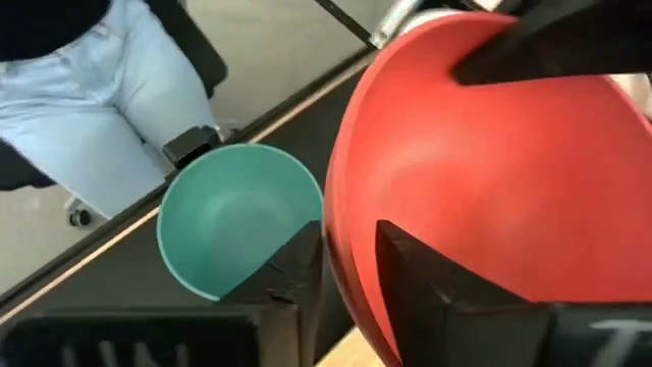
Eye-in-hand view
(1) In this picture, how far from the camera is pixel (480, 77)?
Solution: Roughly 14.5 centimeters.
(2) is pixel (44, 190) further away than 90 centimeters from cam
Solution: Yes.
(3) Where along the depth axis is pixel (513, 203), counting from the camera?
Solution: 16.6 centimeters or so.
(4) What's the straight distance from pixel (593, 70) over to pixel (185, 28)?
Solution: I get 85.8 centimeters.
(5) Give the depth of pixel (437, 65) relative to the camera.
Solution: 14.1 centimeters from the camera.
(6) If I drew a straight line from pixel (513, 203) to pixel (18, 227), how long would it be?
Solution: Straight line: 153.9 centimeters.
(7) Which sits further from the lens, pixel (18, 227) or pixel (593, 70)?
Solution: Pixel (18, 227) is deeper.
